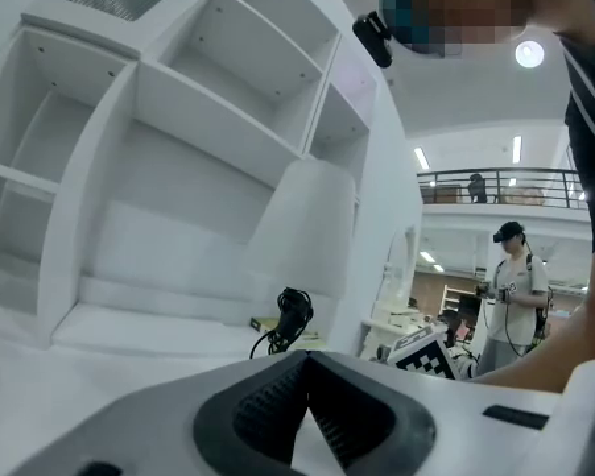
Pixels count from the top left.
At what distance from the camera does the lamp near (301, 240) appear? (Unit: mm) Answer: approx. 217 millimetres
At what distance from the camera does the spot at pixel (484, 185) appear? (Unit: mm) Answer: approx. 3180 millimetres
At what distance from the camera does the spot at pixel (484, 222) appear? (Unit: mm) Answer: approx. 2768 millimetres
